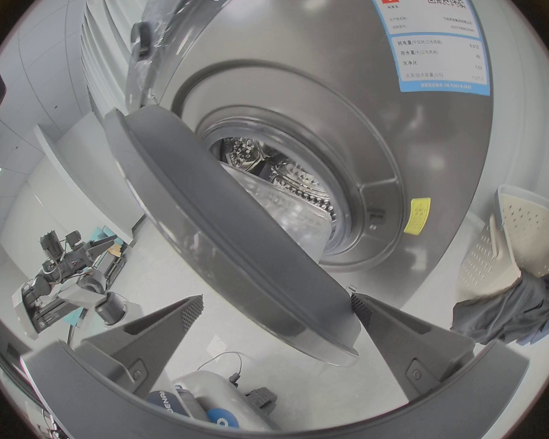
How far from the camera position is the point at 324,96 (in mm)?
101

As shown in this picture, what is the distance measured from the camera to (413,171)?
104 mm

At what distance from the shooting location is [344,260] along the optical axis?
0.982 ft

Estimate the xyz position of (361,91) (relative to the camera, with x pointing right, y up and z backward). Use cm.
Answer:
(6.0, 8.8, -8.2)

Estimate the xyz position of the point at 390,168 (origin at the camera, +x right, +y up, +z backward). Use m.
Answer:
(0.103, 0.044, -0.118)

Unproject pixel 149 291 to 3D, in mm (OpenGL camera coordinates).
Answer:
(-1100, -640, -1104)

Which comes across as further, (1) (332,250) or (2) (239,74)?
(1) (332,250)

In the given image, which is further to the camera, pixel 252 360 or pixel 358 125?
pixel 252 360

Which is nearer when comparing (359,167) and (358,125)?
(358,125)

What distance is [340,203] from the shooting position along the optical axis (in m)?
0.19

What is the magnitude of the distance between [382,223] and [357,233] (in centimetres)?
4.9

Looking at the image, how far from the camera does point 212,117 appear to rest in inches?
7.24

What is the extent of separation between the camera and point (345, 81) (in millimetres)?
82

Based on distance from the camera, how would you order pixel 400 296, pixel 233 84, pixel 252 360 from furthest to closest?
1. pixel 252 360
2. pixel 400 296
3. pixel 233 84

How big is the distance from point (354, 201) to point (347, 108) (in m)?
0.11

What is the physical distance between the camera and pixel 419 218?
0.13 meters

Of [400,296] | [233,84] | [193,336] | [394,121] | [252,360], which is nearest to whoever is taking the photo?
[394,121]

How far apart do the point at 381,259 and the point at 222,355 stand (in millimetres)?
739

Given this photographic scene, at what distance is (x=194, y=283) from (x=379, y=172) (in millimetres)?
1125

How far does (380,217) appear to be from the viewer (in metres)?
0.17

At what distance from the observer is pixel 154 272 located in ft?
4.15

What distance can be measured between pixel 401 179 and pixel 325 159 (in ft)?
0.26

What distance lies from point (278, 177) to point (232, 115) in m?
0.48
